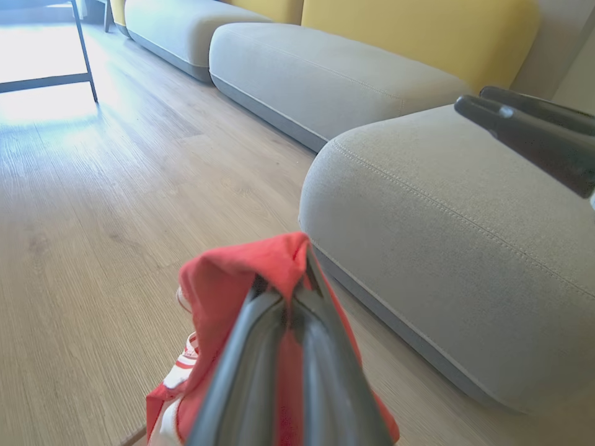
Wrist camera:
(1) Along the camera's depth axis, how much farther is the spot at (220, 21) than the stitched cushion at (461, 235)?
A) 58.8 centimeters
B) 32.1 centimeters
C) 196.9 centimeters
D) 107.6 centimeters
Solution: D
(2) Which of the spot at (531, 419) and the spot at (586, 345) is at the greater distance from the camera?
A) the spot at (586, 345)
B) the spot at (531, 419)
Solution: B
(3) Find the distance between the spot at (116, 331) and the camera.
A) 58.9 centimeters
B) 98.2 centimeters
C) 35.3 centimeters
Solution: A
